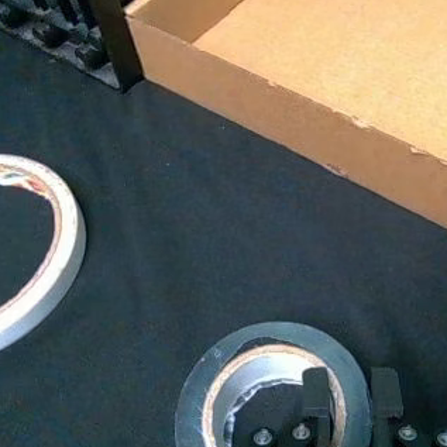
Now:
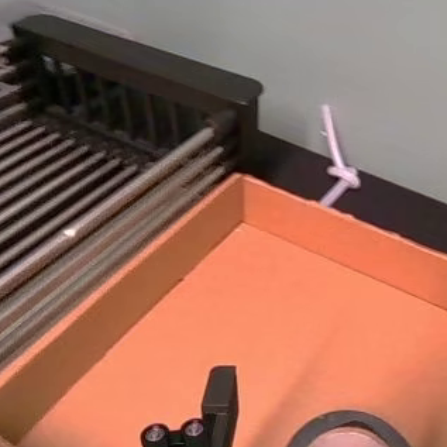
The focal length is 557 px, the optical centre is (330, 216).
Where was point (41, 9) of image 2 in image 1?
out of view
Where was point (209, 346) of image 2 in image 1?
[325, 9]
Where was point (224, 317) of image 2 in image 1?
out of view
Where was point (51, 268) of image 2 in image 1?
out of view
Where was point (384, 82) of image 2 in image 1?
out of view
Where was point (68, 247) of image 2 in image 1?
out of view
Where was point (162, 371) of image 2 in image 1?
[284, 25]
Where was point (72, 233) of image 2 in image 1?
out of view
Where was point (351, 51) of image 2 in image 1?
out of view
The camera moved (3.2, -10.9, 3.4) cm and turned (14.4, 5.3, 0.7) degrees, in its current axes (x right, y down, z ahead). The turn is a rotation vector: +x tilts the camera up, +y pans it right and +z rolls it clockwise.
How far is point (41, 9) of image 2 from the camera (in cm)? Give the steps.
Match in image 1: out of view, so can't triangulate
Estimated depth ≈ 53.2 cm
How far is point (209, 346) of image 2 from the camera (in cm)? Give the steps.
Match in image 1: (325, 9)
Lens distortion: small
Without the rotation = (325, 9) rotated by (-14.4, -5.3, -0.7) degrees = (273, 157)
Shift in y = 157 - 346 = -189 px
Pixels from centre = 157 - 216 = -59 px
Depth = (focal length * move down - pixels from centre * move ahead) / shift = (557 * (-10.9) - (-59) * 3.4) / (-189) = (-6071.3 - (-200.6)) / (-189) = -5870.7 / (-189) = 31.1 cm
